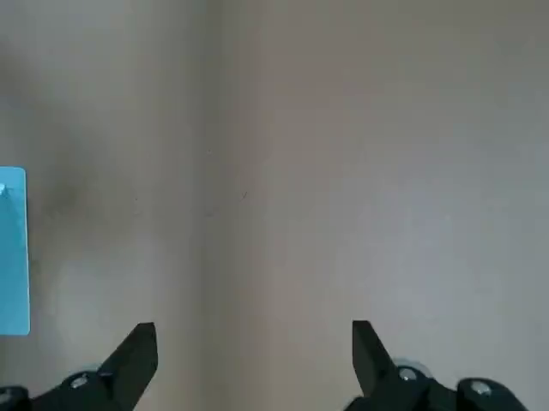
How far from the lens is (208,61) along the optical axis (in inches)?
22.16

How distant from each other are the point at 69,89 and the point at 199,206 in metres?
0.299

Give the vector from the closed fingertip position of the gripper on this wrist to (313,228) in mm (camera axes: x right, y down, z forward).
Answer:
(76, -17, 440)

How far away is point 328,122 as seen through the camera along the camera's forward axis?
1.888 feet

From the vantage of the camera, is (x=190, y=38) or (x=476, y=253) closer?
(x=190, y=38)

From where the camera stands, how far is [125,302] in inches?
23.81

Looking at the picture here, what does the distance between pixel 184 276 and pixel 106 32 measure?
0.439 m

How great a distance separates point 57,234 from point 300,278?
0.443 m

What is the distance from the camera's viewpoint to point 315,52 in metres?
0.563

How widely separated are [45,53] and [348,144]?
53.9 centimetres

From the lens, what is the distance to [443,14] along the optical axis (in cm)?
55.8

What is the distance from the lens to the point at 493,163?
58.4 centimetres

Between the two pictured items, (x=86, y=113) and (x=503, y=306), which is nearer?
(x=86, y=113)

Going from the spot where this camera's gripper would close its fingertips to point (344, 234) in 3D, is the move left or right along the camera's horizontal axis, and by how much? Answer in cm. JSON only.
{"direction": "right", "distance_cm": 13.2}

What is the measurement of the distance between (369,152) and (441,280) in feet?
0.888

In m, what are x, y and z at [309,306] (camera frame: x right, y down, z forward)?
(0.062, 0.184, 0.610)

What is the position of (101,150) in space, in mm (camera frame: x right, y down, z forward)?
(-304, -99, 576)

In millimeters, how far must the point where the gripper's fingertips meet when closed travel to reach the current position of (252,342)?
501

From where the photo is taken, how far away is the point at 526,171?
586 mm

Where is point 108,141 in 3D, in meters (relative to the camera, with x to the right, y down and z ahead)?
(-0.291, -0.114, 0.575)

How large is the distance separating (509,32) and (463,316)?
0.506 metres

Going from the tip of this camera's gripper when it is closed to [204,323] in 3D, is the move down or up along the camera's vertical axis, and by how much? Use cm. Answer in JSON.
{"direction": "down", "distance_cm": 16.0}

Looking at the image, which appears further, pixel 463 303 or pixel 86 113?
pixel 463 303

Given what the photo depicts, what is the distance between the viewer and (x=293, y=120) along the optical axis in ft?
1.887

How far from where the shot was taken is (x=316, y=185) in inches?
23.12
